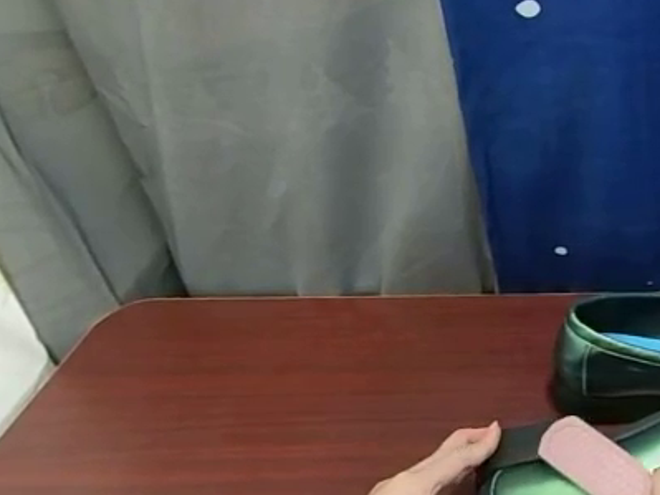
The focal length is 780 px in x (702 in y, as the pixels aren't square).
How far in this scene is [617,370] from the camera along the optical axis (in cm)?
58.9

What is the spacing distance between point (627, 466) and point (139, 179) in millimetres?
608

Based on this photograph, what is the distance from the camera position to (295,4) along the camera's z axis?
631 mm

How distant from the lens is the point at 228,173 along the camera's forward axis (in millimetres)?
771

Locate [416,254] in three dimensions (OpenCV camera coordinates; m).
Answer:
(0.078, 0.010, 0.774)

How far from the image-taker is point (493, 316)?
0.780 m

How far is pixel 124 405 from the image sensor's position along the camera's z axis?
0.781m

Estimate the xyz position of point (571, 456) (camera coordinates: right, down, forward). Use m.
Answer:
(0.146, 0.147, 0.499)

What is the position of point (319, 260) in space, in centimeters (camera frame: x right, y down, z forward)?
(-0.9, 1.3, 81.5)

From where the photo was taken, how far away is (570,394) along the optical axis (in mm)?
638

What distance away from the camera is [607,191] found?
26.03 inches

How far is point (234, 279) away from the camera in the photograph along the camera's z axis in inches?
34.40

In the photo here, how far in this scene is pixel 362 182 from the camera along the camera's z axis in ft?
2.423
